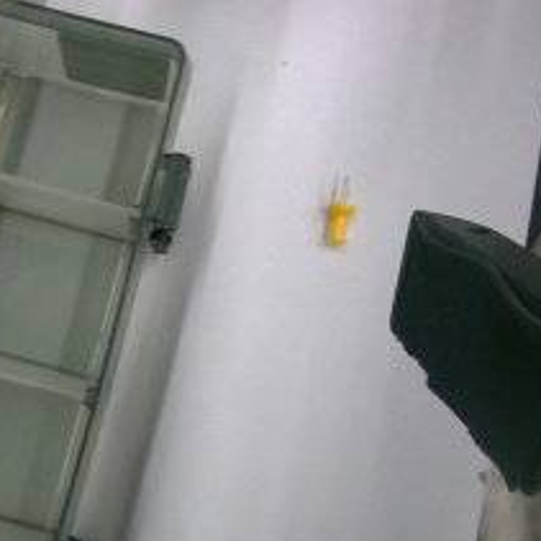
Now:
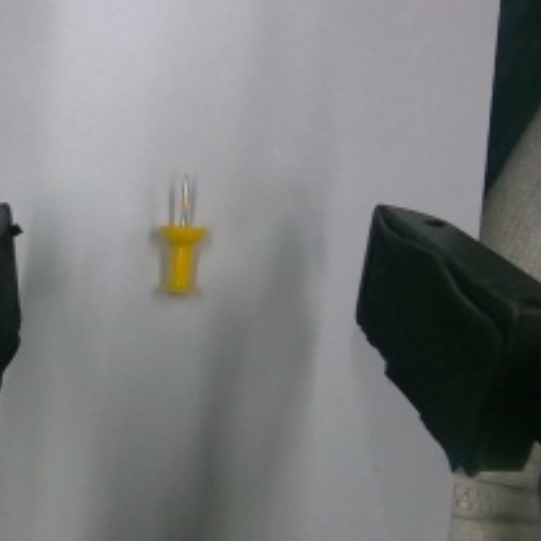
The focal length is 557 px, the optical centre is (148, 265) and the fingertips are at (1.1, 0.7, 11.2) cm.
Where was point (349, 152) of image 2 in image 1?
[444, 171]
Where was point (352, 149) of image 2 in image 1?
[445, 170]
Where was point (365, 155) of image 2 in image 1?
[453, 173]
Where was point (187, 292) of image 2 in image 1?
[339, 244]
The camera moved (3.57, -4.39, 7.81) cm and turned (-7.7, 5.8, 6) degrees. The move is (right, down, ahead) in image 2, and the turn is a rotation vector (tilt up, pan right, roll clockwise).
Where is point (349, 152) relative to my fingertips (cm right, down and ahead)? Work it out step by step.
Match in image 1: (444, 171)
Lens distortion: small
Without the rotation = (444, 171) rotated by (7.7, -5.8, -6) degrees = (369, 71)
Parallax in y = 71 - 152 = -81 px
Pixels from centre = 71 - 265 = -194 px
Depth = (focal length * move down - pixels from centre * move ahead) / parallax = (557 * (-4.39) - (-194) * 7.81) / (-81) = (-2445.23 - (-1515.14)) / (-81) = -930.09 / (-81) = 11.5 cm
Right of the camera = (x - centre x) * depth / focal length = (349 - 148) * 11.5 / 557 = 4.1 cm
Down from the camera = (y - centre y) * depth / focal length = (152 - 265) * 11.5 / 557 = -2.3 cm
From the fingertips = (right, down, depth) - fingertips = (4.1, -2.3, 11.5) - (1.1, 0.7, 11.2) = (3.0, -3.0, 0.3) cm
Would the fingertips close on that exact spot? no
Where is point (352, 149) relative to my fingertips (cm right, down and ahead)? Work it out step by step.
Match in image 1: (445, 170)
Lens distortion: small
Without the rotation = (445, 170) rotated by (7.7, -5.8, -6) degrees = (370, 69)
Parallax in y = 69 - 149 = -80 px
Pixels from centre = 69 - 265 = -196 px
Depth = (focal length * move down - pixels from centre * move ahead) / parallax = (557 * (-4.39) - (-196) * 7.81) / (-80) = (-2445.23 - (-1530.76)) / (-80) = -914.47 / (-80) = 11.4 cm
Right of the camera = (x - centre x) * depth / focal length = (352 - 148) * 11.4 / 557 = 4.2 cm
Down from the camera = (y - centre y) * depth / focal length = (149 - 265) * 11.4 / 557 = -2.4 cm
From the fingertips = (right, down, depth) - fingertips = (4.2, -2.4, 11.4) - (1.1, 0.7, 11.2) = (3.1, -3.1, 0.2) cm
Would the fingertips close on that exact spot? no
